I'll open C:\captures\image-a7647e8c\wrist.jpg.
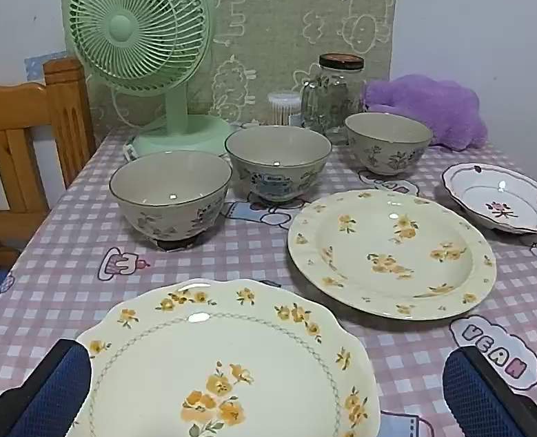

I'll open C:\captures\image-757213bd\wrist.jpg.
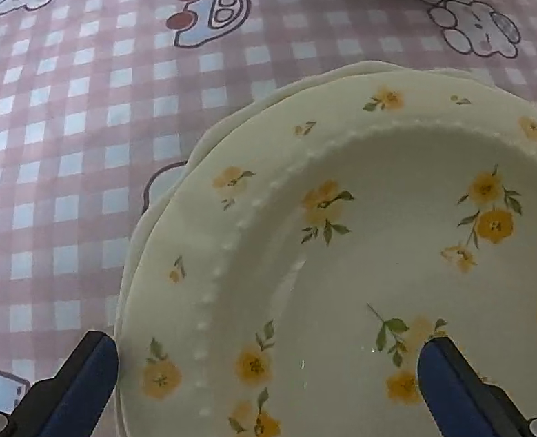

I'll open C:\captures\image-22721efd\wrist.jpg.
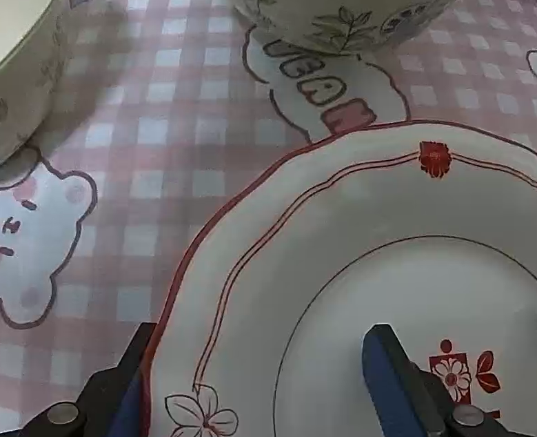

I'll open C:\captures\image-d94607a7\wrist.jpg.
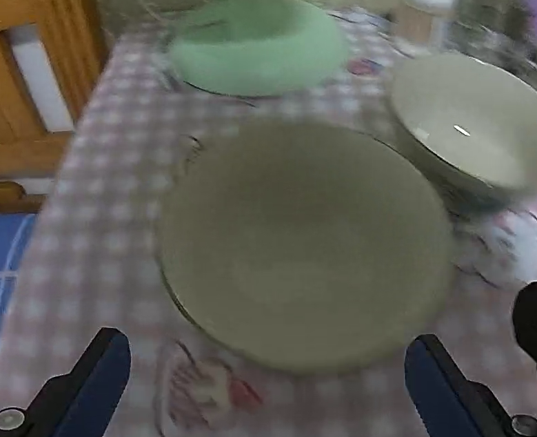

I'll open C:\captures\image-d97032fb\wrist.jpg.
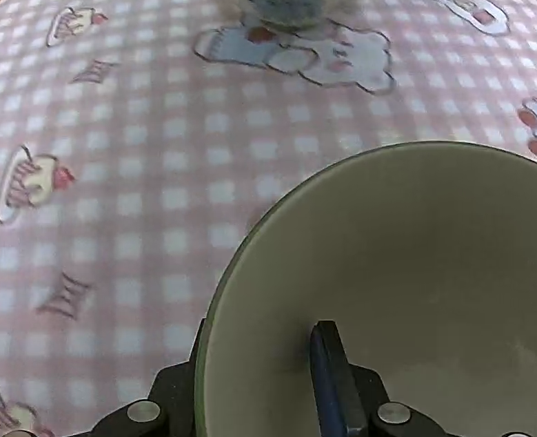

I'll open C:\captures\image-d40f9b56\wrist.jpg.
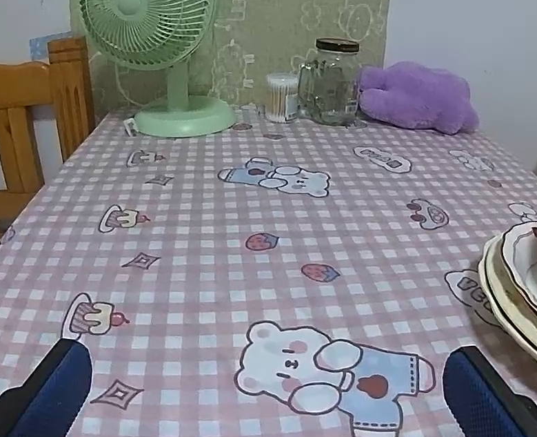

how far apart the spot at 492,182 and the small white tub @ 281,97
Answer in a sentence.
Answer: Going straight from the spot at 492,182 to the small white tub @ 281,97 covers 35.4 centimetres.
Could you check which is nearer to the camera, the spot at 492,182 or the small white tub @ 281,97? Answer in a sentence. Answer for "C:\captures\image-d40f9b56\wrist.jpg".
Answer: Comparing the spot at 492,182 with the small white tub @ 281,97, the nearer to the camera is the spot at 492,182.
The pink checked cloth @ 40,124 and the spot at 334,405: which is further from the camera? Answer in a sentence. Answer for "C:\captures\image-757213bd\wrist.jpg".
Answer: Measured from the camera, the farther of the pink checked cloth @ 40,124 and the spot at 334,405 is the pink checked cloth @ 40,124.
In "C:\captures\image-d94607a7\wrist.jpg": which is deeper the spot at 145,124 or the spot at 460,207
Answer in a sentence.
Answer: Measured from the camera, the farther of the spot at 145,124 and the spot at 460,207 is the spot at 145,124.
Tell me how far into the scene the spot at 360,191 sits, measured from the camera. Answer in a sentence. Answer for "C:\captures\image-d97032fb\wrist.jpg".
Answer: From where the picture was taken, the spot at 360,191 is about 10.9 centimetres away.
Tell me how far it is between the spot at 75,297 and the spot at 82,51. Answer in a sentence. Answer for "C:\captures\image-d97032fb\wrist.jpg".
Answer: Measured in 3D, the distance from the spot at 75,297 to the spot at 82,51 is 18.8 centimetres.
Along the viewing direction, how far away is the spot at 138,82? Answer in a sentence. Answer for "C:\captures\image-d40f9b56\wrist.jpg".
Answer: The z-distance from the camera to the spot at 138,82 is 74.7 centimetres.
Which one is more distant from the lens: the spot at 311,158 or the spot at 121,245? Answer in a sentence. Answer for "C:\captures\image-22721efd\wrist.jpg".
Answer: Between the spot at 311,158 and the spot at 121,245, the one lying at greater depth is the spot at 121,245.
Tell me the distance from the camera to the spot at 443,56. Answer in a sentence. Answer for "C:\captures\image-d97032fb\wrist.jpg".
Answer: The distance from the camera to the spot at 443,56 is 26.9 centimetres.
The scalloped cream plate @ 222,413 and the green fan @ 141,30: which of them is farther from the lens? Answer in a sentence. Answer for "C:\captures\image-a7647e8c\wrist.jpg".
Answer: As for the scalloped cream plate @ 222,413 and the green fan @ 141,30, the farther away is the green fan.
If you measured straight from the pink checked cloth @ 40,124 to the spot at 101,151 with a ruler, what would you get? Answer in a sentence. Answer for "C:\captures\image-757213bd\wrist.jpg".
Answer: The distance separating the pink checked cloth @ 40,124 and the spot at 101,151 is roughly 4.4 centimetres.
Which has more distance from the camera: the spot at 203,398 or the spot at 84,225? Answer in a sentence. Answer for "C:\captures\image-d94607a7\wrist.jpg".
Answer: Comparing the spot at 203,398 and the spot at 84,225, the more distant object is the spot at 84,225.
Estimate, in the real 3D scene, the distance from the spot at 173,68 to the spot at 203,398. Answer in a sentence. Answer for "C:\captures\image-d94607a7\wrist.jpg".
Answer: As the crow flies, the spot at 173,68 to the spot at 203,398 is 28.5 centimetres.
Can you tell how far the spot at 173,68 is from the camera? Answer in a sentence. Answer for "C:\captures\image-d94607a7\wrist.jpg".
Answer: The photo places the spot at 173,68 at a depth of 36.2 centimetres.
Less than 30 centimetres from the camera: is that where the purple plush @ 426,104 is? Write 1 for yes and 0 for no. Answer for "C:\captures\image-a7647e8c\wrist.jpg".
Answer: 0
